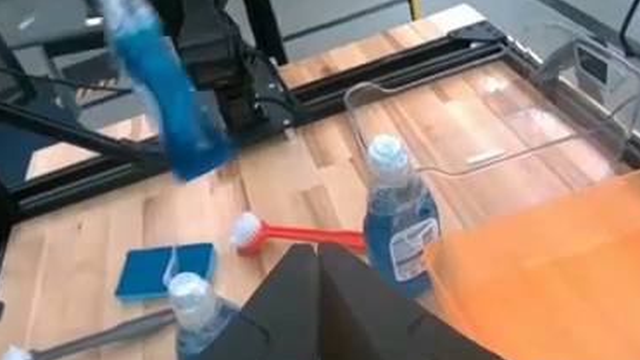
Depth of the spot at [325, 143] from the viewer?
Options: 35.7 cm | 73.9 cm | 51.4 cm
73.9 cm

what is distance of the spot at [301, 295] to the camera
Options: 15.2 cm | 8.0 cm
8.0 cm

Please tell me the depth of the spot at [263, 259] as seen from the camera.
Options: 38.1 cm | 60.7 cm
60.7 cm

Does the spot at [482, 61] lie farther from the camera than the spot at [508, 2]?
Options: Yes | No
No

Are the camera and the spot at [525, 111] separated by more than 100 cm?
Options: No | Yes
No

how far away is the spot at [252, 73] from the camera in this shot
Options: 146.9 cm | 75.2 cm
75.2 cm

